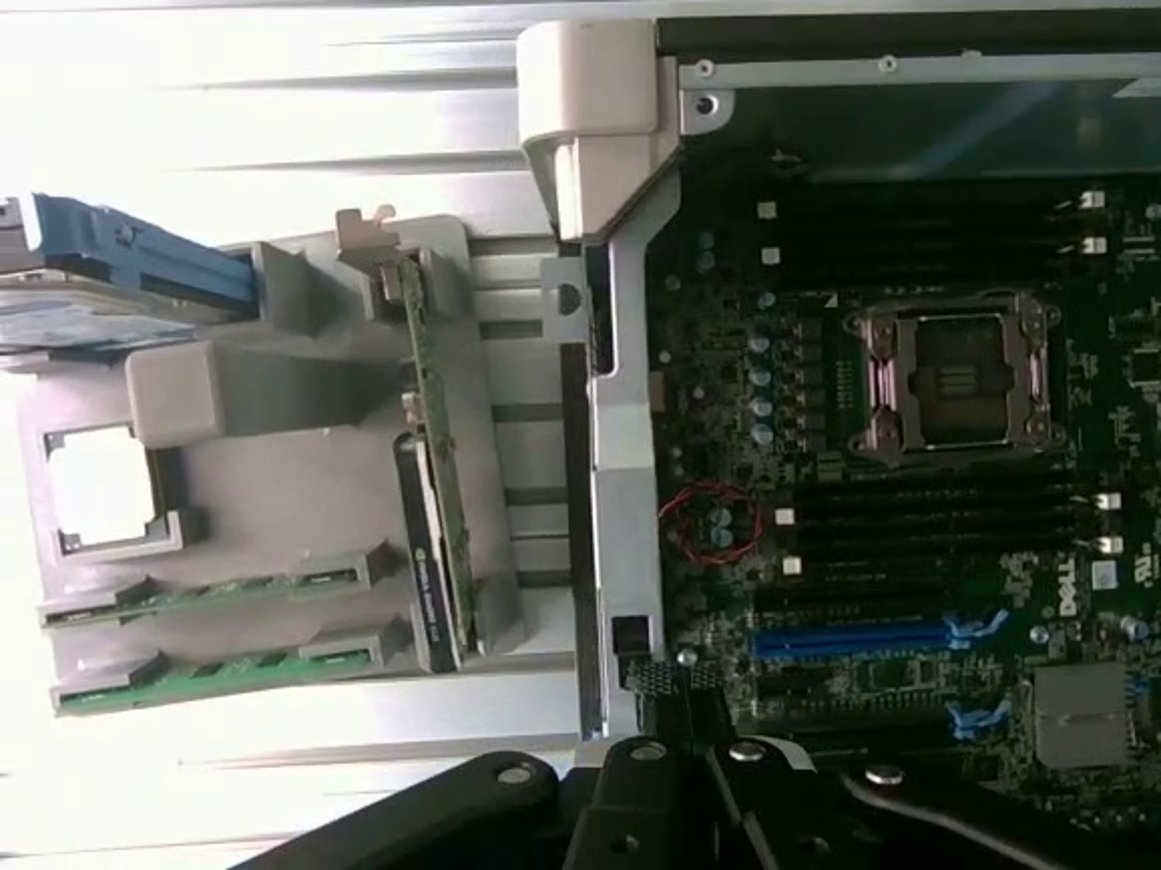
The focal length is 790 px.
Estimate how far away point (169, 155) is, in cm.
37.2
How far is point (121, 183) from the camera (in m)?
0.371
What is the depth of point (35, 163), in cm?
36.9
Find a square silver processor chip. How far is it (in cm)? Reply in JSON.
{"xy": [1081, 704], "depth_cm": 36.2}
